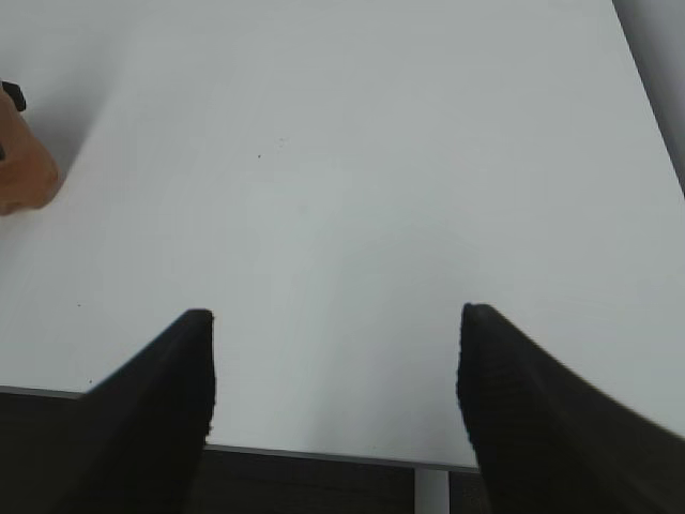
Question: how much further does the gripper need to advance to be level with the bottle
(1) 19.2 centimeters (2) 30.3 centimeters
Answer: 2

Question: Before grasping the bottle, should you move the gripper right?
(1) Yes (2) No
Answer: 2

